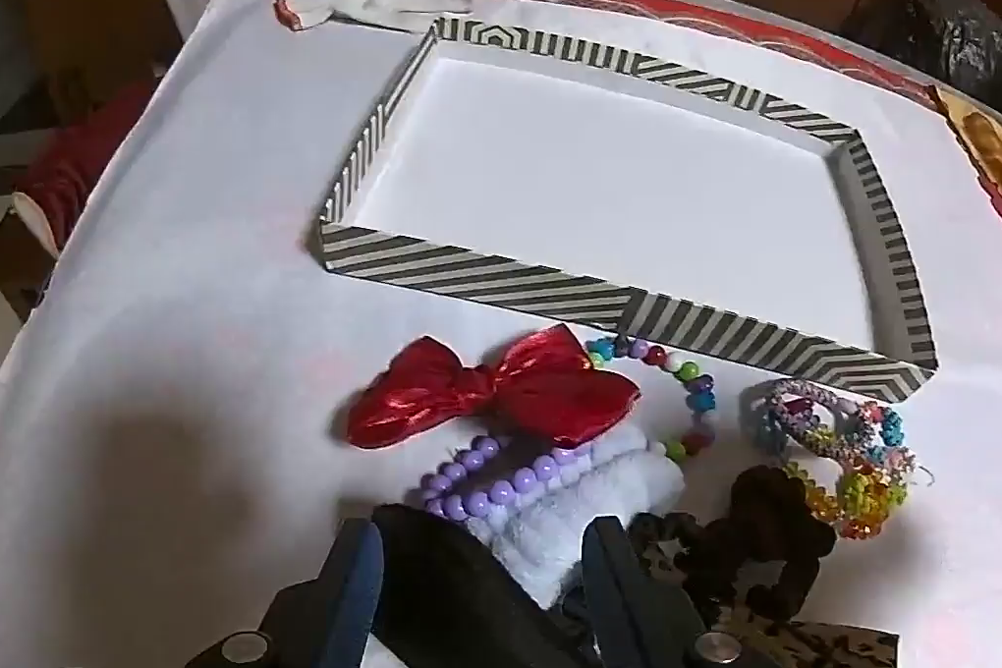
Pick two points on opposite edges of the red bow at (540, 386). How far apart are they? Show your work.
True span ≈ 10.6 cm
Opposite edges: (369, 386), (636, 386)
Span in pixels = 636 - 369 = 267 px
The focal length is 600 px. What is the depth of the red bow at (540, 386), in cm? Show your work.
Distance from the camera = focal length × true span / span in pixels = 600 × 10.6 / 267 = 23.8 cm
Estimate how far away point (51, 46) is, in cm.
73.6
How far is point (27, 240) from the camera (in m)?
0.709
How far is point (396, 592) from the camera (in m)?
0.179
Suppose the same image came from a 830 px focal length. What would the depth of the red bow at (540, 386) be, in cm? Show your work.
Distance from the camera = focal length × true span / span in pixels = 830 × 10.6 / 267 = 33.0 cm
